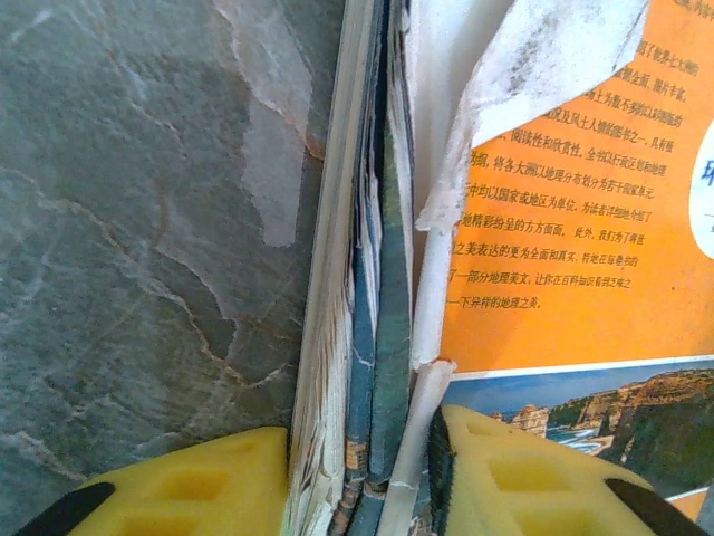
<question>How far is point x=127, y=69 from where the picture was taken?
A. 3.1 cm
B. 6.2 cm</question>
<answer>B.</answer>
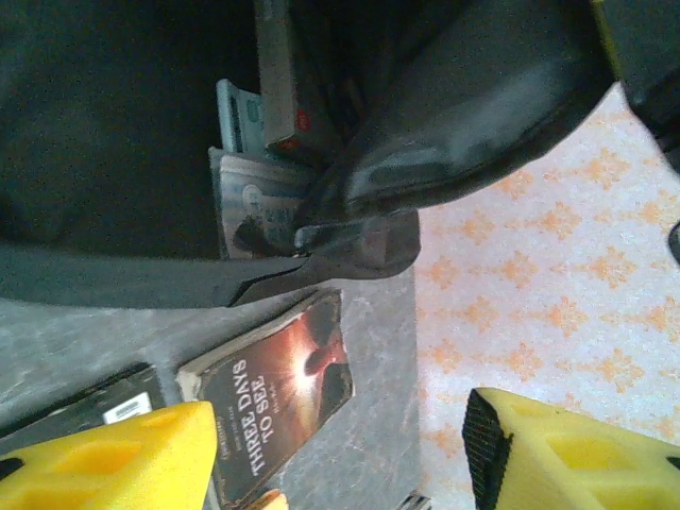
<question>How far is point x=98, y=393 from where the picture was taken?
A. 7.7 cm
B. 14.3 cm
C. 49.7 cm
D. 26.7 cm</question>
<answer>D.</answer>
